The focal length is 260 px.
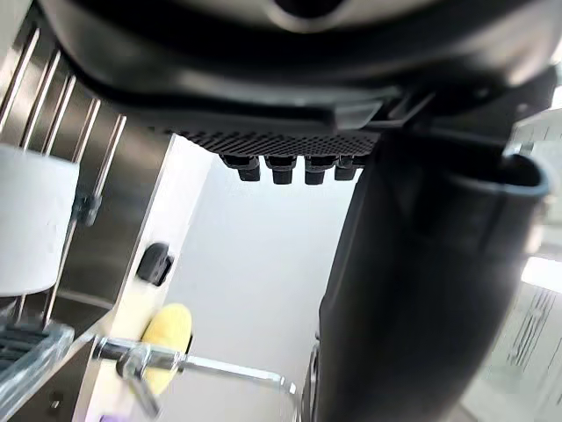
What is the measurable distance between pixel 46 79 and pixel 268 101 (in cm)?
28.3

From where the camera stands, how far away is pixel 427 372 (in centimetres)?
5.3

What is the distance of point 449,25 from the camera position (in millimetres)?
37

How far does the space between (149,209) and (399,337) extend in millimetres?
486

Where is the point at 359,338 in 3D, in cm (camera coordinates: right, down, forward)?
(1.5, 2.5, 5.7)

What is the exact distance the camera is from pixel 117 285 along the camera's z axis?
1.464ft

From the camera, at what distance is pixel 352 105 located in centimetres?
4.9

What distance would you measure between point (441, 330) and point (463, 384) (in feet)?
0.049

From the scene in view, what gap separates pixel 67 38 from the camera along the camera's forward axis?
0.131ft

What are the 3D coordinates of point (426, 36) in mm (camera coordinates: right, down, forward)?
(20, -28, 38)

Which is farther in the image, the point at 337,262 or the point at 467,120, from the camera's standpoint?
the point at 337,262

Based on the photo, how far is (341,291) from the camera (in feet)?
0.201

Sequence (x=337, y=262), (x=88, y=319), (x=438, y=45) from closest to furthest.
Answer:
(x=438, y=45) < (x=337, y=262) < (x=88, y=319)

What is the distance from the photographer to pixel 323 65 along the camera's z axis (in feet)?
0.138

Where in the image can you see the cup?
[31, 229]

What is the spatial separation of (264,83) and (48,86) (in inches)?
11.34

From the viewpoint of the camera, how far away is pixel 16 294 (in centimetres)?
20.2
